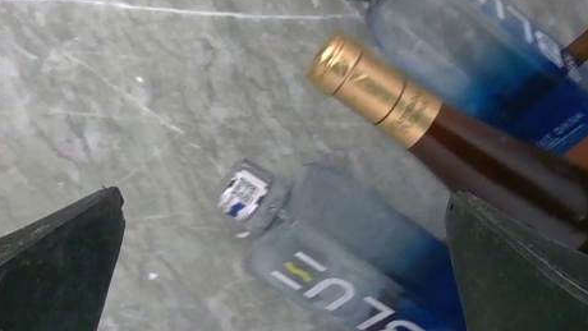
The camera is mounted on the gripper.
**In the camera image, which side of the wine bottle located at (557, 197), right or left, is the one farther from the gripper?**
right

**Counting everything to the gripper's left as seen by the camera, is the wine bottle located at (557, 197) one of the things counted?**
no

